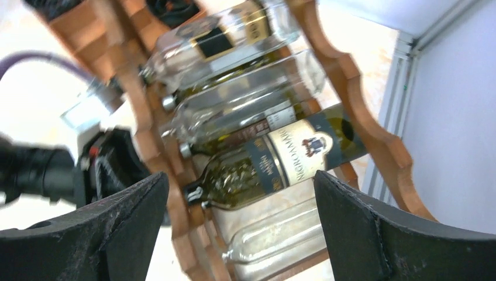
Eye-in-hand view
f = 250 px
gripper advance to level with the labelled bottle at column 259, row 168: 8.3 centimeters
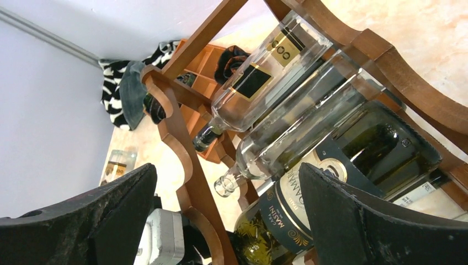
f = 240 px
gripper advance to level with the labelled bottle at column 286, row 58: 19.6 centimeters
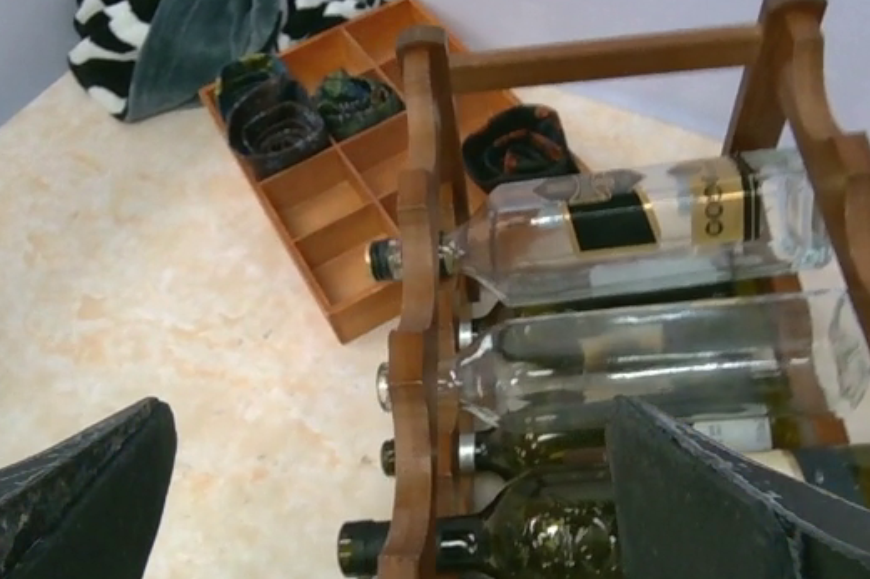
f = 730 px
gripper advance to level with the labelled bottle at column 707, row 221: 22.2 centimeters
